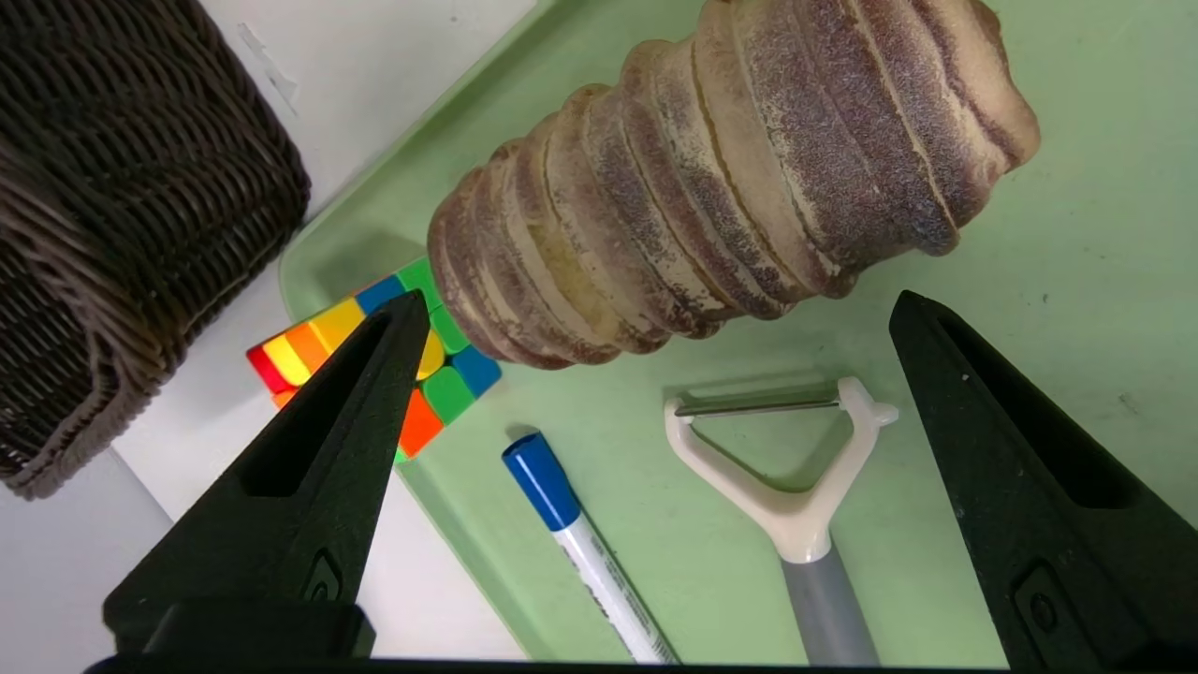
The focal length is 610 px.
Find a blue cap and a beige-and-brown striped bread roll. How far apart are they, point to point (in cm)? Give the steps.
Blue cap: at (542, 482), depth ≈ 24.1 cm
Beige-and-brown striped bread roll: at (729, 177), depth ≈ 11.6 cm
Difference in the image plane ≈ 10.0 cm
Depth difference = 24.1 − 11.6 = 12.5 cm
Distance = √(difference in the image plane² + depth difference²) = √(10.0² + 12.5²) = 16.0 cm
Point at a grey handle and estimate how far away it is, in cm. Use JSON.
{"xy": [833, 612], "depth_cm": 19.4}
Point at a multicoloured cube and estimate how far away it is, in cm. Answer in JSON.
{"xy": [449, 374], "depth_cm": 21.9}
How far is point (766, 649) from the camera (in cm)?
23.9
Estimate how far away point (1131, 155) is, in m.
0.121
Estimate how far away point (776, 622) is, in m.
0.230
